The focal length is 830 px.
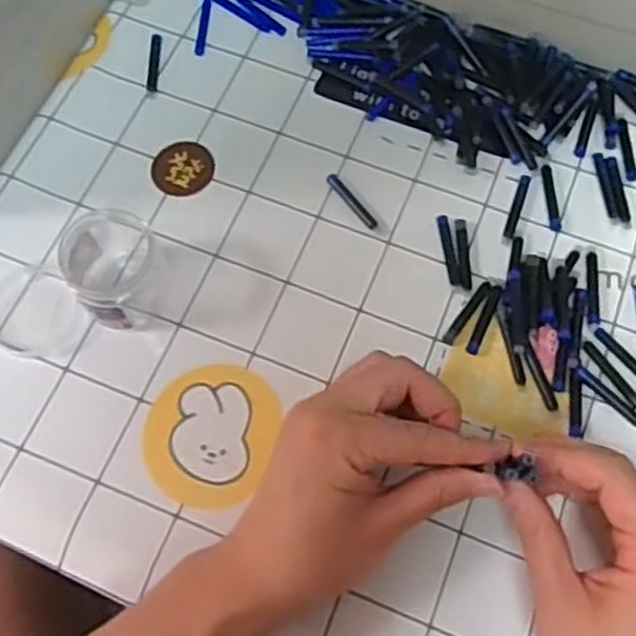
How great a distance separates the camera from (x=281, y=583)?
15.32 inches

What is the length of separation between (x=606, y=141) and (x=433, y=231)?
138mm

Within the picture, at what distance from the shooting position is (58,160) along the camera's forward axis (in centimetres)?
53.7

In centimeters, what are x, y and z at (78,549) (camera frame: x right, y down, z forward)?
(-12.6, 12.1, 46.0)

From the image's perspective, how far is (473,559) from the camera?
44.7cm

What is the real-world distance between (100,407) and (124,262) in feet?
0.288

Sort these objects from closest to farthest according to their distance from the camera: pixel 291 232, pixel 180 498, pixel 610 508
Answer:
pixel 610 508 < pixel 180 498 < pixel 291 232

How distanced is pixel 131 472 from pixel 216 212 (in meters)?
0.165

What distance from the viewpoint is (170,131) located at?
547mm

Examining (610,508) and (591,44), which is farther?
(591,44)

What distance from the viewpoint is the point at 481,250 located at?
0.509 meters

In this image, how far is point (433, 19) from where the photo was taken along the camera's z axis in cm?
55.8

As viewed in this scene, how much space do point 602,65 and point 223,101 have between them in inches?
10.41

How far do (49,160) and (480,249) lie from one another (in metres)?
0.283

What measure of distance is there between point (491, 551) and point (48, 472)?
0.243 m

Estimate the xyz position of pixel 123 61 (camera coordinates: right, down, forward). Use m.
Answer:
(-0.135, -0.179, 0.567)

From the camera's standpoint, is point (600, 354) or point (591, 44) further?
point (591, 44)

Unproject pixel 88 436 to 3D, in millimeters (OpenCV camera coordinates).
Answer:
(-126, 64, 475)

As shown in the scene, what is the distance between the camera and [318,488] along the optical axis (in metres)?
0.387

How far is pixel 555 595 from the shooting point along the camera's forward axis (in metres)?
0.387

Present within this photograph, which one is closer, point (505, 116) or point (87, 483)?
point (87, 483)

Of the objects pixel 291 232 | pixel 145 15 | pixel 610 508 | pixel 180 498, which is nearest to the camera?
pixel 610 508

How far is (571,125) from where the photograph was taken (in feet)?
1.765
